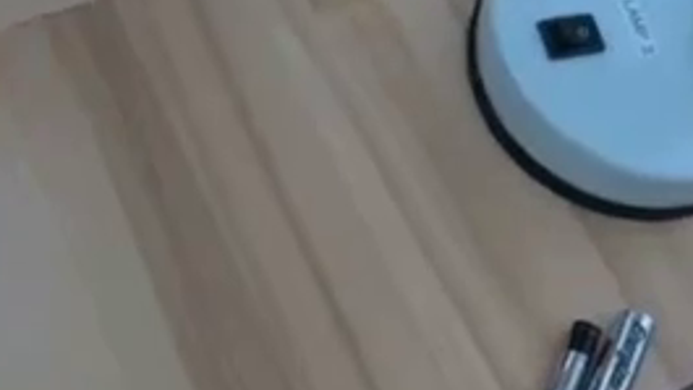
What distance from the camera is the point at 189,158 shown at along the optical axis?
0.30 m

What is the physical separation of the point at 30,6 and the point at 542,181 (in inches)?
7.47

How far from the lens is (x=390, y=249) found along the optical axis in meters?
0.29

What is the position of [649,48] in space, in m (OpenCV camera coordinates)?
(0.106, -0.051, 0.297)

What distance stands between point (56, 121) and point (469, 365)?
16.0 cm

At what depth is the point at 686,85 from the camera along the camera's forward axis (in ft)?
0.96

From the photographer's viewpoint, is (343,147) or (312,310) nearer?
(312,310)

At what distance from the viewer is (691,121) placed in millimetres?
286

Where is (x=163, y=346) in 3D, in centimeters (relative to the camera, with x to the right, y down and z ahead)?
(-5.6, 4.8, 27.0)

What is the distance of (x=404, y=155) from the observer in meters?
0.30

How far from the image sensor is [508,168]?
306 millimetres

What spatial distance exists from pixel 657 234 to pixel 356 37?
0.430 ft

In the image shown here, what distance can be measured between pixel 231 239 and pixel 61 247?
5.3 cm

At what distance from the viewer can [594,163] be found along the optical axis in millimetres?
282

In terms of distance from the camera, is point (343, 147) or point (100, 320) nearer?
point (100, 320)

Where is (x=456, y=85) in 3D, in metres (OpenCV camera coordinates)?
(0.041, -0.040, 0.319)

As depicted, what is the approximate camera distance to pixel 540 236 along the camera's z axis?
0.968ft

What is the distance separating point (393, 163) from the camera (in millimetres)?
303

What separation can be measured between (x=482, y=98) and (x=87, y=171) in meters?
0.14

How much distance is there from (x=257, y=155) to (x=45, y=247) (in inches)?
2.92
